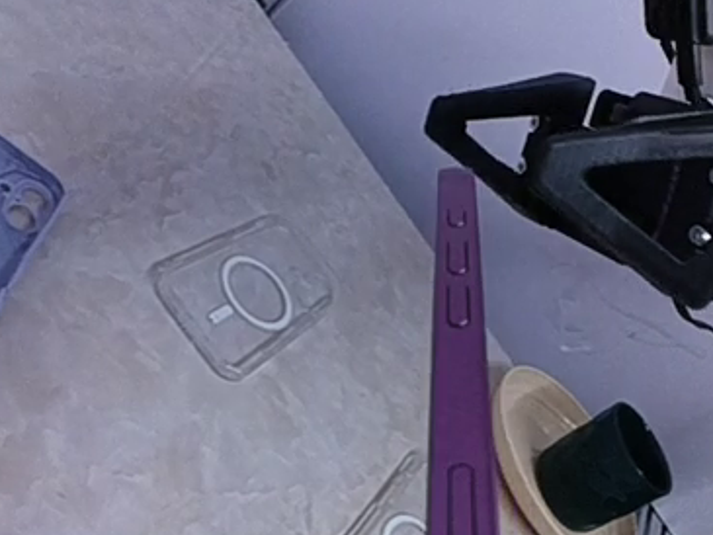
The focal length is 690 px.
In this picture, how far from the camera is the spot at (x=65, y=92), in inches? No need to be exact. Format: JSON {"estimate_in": 16}
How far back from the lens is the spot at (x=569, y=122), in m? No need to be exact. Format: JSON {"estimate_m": 0.26}
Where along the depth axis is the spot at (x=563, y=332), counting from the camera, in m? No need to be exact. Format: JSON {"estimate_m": 0.71}
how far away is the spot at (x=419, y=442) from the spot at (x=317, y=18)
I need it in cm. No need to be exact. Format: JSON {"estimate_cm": 54}
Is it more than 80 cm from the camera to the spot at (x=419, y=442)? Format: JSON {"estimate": false}
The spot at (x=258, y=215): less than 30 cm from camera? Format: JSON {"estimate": false}
